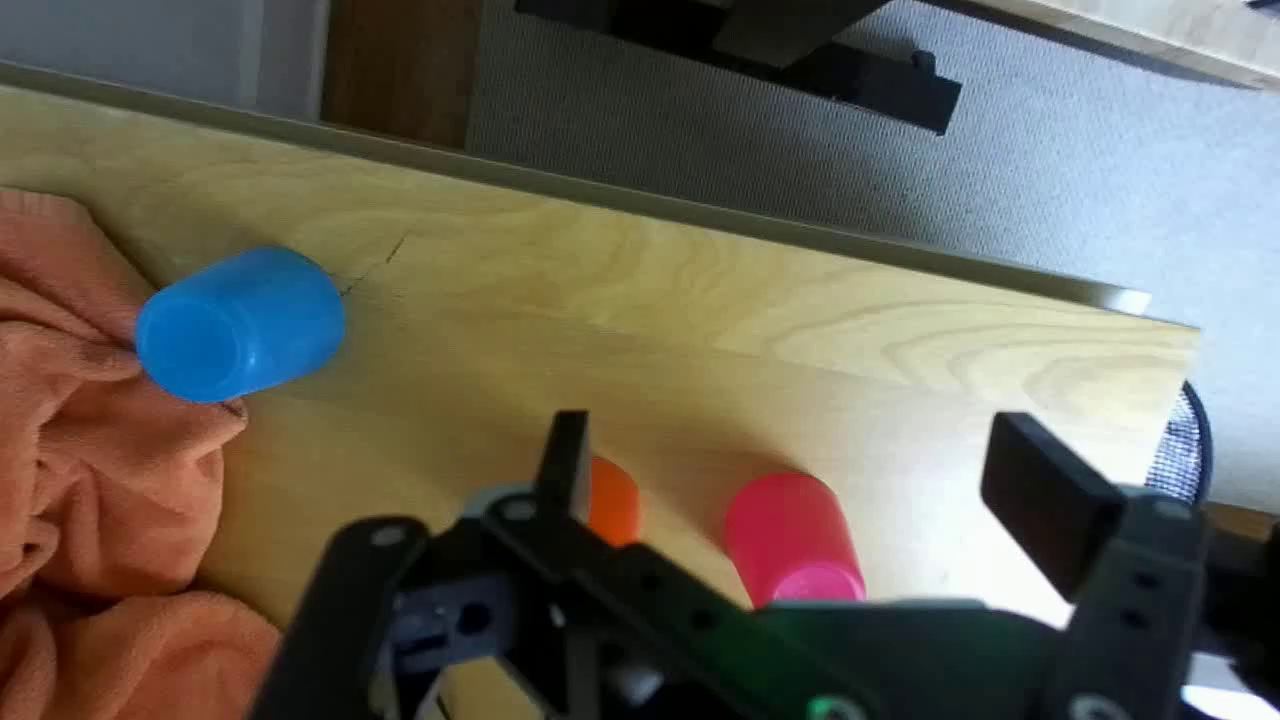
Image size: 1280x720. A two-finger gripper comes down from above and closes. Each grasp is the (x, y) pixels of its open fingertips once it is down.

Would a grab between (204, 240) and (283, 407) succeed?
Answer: Yes

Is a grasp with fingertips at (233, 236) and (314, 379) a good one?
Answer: No

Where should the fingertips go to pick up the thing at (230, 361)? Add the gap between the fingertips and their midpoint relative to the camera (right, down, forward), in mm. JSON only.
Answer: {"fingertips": [[195, 250], [280, 402]], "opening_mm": 84, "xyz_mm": [-202, -17, 366]}

